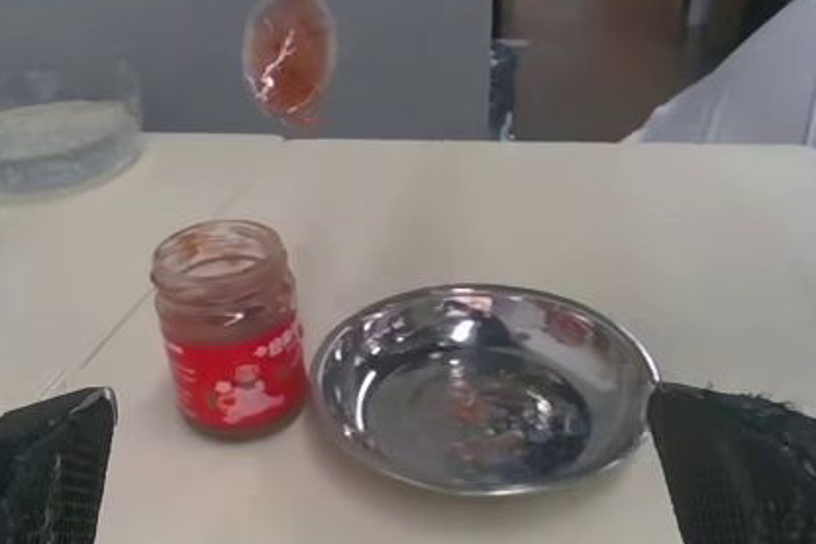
> Determine whether the jam near (224, 279) is narrower than 10 cm. True or false?
true
> Say which is more distant from the camera: the jam near (224, 279) or the spoon.
the jam
> Length of the jam near (224, 279)?
about 9.0 cm
